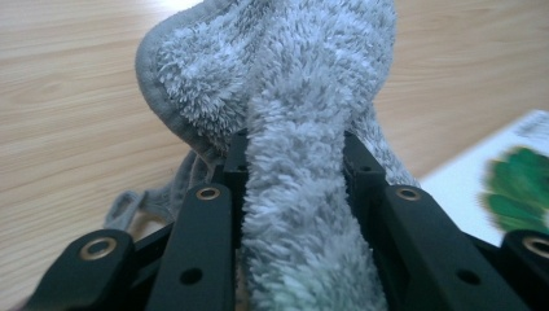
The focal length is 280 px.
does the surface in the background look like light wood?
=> yes, it has a pale wood grain look.
So how far away from us is the grey towel seen at column 291, row 97 in this picture? Don't use digits.
=> Eight centimetres
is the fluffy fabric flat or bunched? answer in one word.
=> bunched
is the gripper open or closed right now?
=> partly closed, around fluffy fabric
